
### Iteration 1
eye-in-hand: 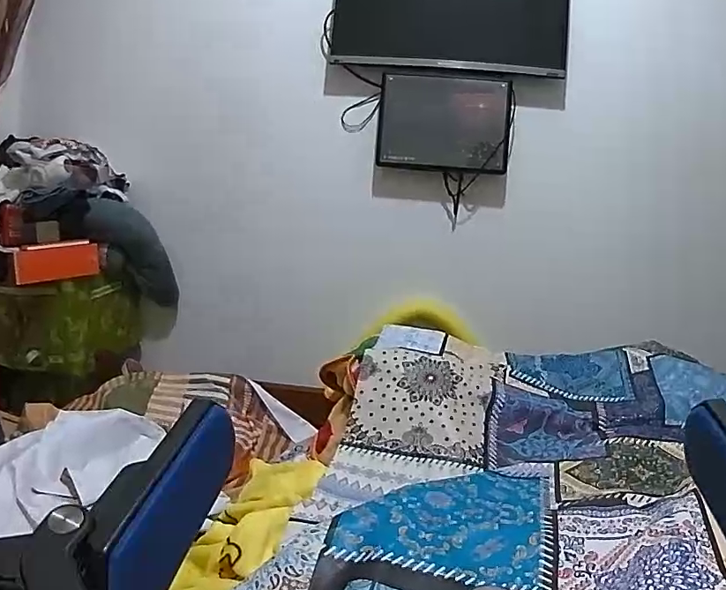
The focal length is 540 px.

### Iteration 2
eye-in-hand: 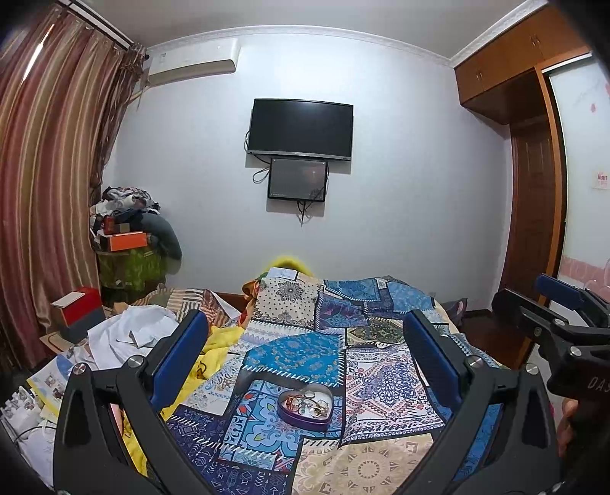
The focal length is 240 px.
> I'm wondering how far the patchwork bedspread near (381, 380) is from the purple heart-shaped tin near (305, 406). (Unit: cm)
16 centimeters
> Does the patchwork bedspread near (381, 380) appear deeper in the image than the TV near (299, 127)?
no
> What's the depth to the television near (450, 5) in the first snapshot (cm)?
145 centimeters
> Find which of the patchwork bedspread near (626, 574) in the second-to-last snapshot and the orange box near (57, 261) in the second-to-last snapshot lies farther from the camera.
the orange box
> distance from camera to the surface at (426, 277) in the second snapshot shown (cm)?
178 centimeters
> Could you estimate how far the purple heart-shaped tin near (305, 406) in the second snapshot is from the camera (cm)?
33 centimeters
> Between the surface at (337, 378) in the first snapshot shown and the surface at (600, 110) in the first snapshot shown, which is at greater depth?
the surface at (600, 110) in the first snapshot shown
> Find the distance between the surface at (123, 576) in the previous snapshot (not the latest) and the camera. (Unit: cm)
8 centimeters
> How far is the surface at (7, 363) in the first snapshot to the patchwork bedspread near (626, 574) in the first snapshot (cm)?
178 centimeters
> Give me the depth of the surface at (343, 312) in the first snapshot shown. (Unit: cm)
178 centimeters
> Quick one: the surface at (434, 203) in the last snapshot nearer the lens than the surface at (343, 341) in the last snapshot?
no
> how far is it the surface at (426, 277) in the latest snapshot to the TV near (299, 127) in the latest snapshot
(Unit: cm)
155 centimeters
